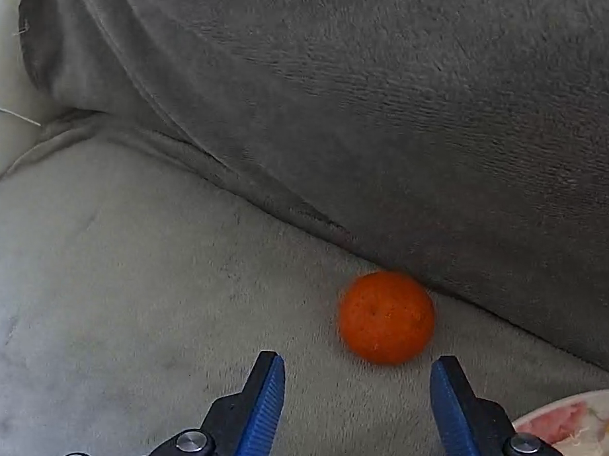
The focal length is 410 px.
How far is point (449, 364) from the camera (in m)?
0.115
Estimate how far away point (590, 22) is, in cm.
6.6
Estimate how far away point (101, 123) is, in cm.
29.0
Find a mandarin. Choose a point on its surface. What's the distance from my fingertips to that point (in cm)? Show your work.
Where the fingertips would meet: pixel (356, 374), depth: about 12.9 cm
Mandarin: pixel (385, 317), depth: about 16.1 cm
Ahead = object depth - fingertip depth = 16.1 - 12.9 = 3.2 cm
Right of the fingertips: about 1.2 cm
Down from the fingertips: about -1.4 cm
Distance = sqrt(ahead^2 + right^2 + down^2) = sqrt(3.2^2 + 1.2^2 + (-1.4)^2) = 3.7 cm
